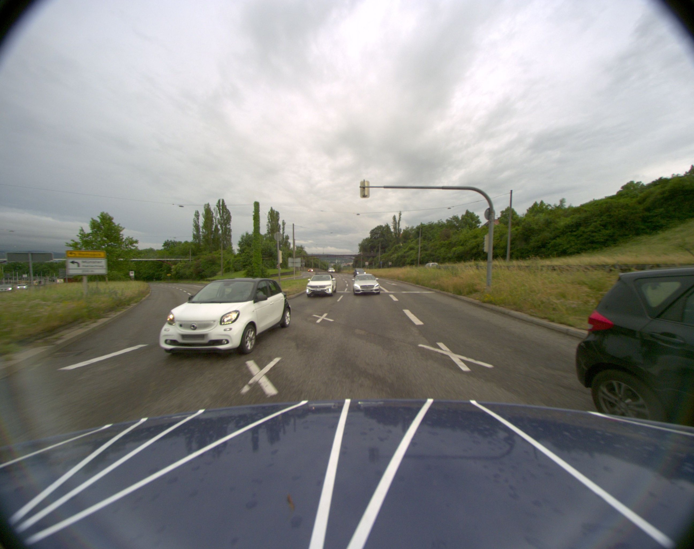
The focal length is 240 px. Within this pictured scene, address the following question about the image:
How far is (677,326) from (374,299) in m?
12.5

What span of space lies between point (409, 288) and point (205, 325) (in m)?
18.8

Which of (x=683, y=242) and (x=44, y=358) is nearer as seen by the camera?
(x=44, y=358)

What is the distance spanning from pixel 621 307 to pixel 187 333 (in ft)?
19.8

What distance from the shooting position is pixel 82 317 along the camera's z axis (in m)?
7.30

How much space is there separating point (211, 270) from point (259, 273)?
36716mm

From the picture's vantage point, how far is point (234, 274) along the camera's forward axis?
2143 inches

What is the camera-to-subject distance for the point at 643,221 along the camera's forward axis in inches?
980

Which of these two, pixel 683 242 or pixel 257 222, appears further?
pixel 257 222

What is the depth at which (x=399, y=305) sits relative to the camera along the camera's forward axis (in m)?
12.2

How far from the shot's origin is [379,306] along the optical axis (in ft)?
40.6

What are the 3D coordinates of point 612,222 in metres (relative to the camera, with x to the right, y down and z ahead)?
(27.65, -5.73, 25.50)

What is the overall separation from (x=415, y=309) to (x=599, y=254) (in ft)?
87.7

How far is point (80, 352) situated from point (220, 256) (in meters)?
73.2

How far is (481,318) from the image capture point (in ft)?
28.3

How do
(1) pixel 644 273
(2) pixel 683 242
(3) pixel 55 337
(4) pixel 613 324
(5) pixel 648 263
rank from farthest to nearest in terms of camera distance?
(2) pixel 683 242, (5) pixel 648 263, (1) pixel 644 273, (3) pixel 55 337, (4) pixel 613 324

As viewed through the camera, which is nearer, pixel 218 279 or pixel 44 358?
pixel 44 358

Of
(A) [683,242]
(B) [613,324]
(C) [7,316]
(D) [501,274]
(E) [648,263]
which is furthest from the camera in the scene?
(A) [683,242]

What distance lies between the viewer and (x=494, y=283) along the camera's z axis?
41.9 feet

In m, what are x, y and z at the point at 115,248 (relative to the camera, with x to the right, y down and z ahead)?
(-31.16, -3.86, 32.63)

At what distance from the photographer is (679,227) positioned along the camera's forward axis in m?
22.2

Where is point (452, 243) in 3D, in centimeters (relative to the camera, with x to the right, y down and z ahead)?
(2524, -824, 5897)

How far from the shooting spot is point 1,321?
5.45m
